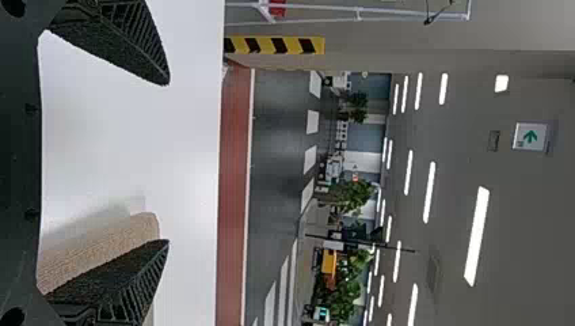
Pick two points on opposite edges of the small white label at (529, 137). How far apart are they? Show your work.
True size ≈ 22.1 cm
Edge pixels: (529, 150), (531, 124)
Size in pixels = √((531 - 529)² + (150 - 124)²) = 26 px
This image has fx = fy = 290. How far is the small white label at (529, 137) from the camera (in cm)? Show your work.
Distance = focal length × true size / size in pixels = 290 × 22.1 / 26 = 246.5 cm
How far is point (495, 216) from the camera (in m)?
3.30
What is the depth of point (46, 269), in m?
0.23
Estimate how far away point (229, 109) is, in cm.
263.7
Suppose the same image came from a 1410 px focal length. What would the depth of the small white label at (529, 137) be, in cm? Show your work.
Distance = focal length × true size / size in pixels = 1410 × 22.1 / 26 = 1198.5 cm
